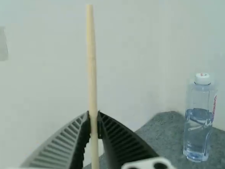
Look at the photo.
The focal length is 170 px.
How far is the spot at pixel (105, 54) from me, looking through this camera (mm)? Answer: I'd say 440 millimetres.
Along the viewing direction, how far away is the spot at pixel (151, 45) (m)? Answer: It's about 0.571 metres away.
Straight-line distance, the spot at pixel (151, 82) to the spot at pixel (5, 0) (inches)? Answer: roughly 19.3 inches
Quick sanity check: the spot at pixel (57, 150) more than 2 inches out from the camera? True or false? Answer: true
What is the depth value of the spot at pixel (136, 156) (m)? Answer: Somewhere near 0.082 metres.
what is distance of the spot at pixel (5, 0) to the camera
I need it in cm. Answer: 27.3 centimetres.
